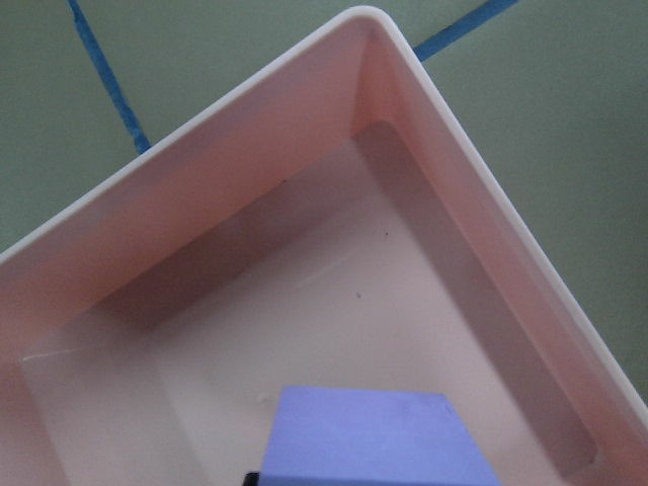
- the spot at (623, 336) observed depth (centimetres): 25
- the spot at (192, 58) camera range (centimetres): 31
- depth reading for the spot at (362, 368) (centimetres): 27
- the spot at (297, 359) depth (from camera) (centimetres): 28
- the spot at (407, 241) distance to camera (centimetres): 27
- the spot at (12, 440) camera range (centimetres): 30
